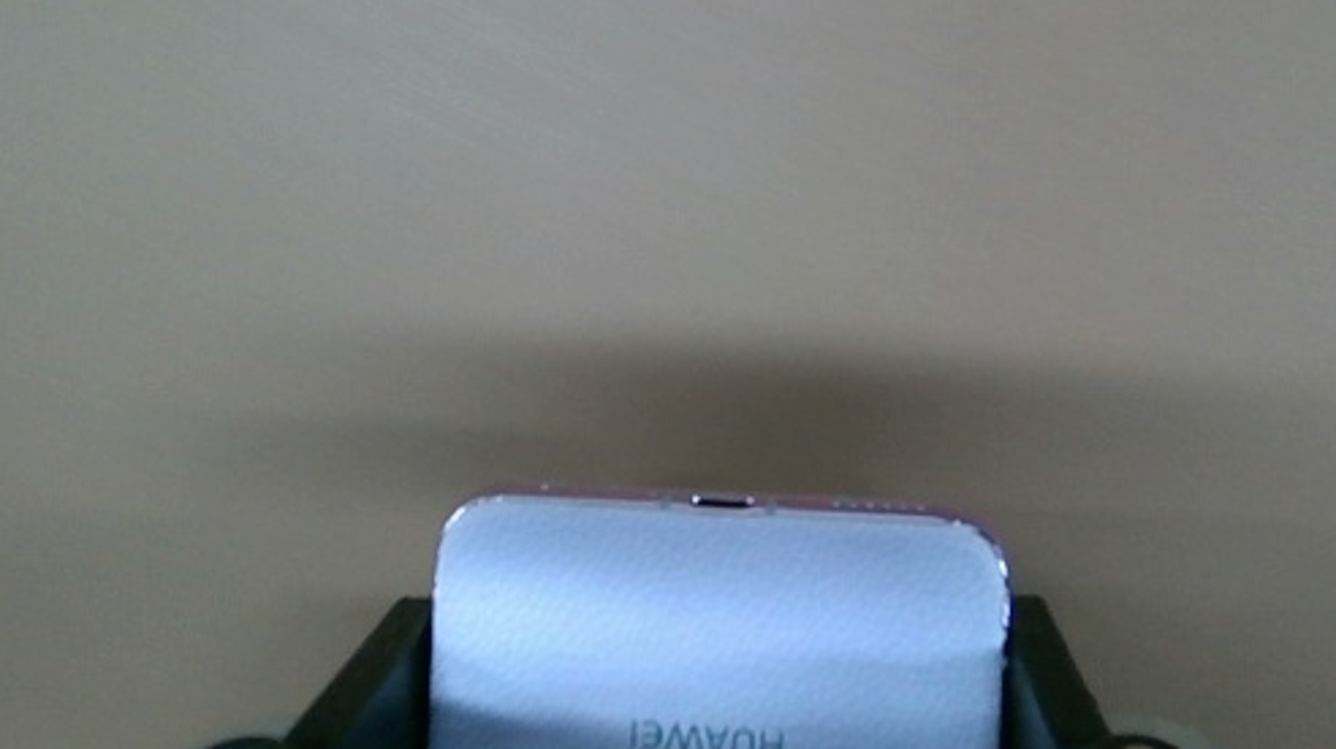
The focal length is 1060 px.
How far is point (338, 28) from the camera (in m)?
0.210
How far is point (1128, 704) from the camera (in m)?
0.228
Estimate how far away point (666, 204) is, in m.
0.217
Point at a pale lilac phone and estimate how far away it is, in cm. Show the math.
Location: (688, 685)
Opposite edges: (433, 682), (998, 694)
Size in pixels = √((998 - 433)² + (694 - 682)²) = 565 px
Real size ≈ 6.9 cm
Distance from the camera = focal length × real size / size in pixels = 1060 × 6.9 / 565 = 12.9 cm
